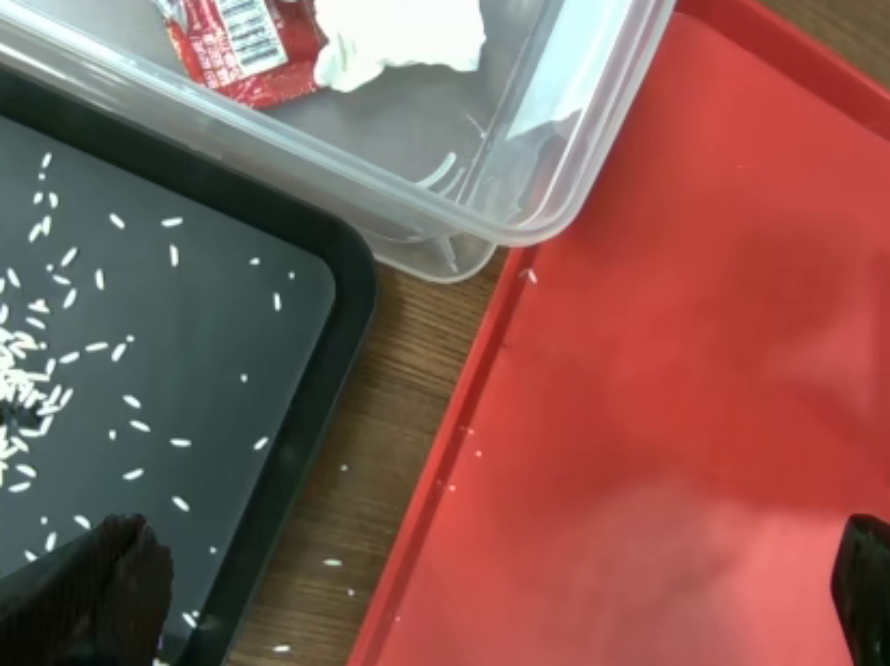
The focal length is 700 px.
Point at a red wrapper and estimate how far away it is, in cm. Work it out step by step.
Position in the image: (246, 44)
Edge pixels: (185, 11), (310, 11)
Span in pixels = 310 - 185 = 125 px
True span ≈ 4.2 cm
Distance from the camera = focal length * true span / span in pixels = 700 * 4.2 / 125 = 23.5 cm
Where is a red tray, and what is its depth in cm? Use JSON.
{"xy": [676, 432], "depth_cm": 31.6}
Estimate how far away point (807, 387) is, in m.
0.340
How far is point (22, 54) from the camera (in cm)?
20.8
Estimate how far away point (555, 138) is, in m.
0.204
